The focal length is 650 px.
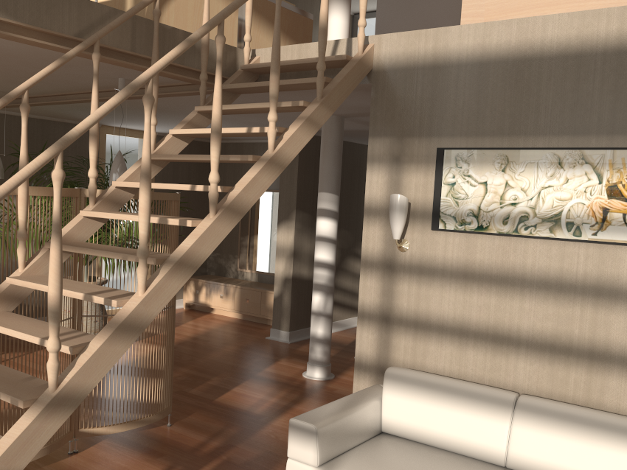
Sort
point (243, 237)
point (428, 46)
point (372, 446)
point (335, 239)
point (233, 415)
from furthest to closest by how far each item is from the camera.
point (243, 237) → point (335, 239) → point (233, 415) → point (428, 46) → point (372, 446)

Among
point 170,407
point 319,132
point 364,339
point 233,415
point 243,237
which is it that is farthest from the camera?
point 243,237

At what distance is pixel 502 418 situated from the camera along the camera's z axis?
325 centimetres

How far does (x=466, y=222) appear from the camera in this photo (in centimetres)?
382

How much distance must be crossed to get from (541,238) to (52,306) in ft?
8.21

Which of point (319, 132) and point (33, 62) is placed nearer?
point (33, 62)

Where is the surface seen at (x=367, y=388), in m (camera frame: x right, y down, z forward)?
(0.31, 0.89, 3.78)

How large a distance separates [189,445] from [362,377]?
1215 mm

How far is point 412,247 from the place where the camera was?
13.2 feet

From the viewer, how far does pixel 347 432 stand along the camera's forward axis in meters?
3.31

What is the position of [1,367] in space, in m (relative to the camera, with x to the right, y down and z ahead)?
(-1.37, 0.58, 2.81)

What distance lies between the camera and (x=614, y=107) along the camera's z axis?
3381 mm

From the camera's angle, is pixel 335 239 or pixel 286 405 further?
pixel 335 239

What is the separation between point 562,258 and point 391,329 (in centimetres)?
112

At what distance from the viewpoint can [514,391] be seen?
3685 mm

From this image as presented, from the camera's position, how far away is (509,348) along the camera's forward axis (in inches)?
146

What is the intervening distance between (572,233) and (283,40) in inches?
164

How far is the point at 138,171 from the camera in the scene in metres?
3.86

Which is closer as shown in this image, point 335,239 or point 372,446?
point 372,446

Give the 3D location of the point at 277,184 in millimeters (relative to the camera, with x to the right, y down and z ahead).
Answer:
(-483, -680, 8820)

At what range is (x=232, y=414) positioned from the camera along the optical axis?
488 cm

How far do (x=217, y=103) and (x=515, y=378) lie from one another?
7.26 ft

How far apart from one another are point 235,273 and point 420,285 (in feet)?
18.3
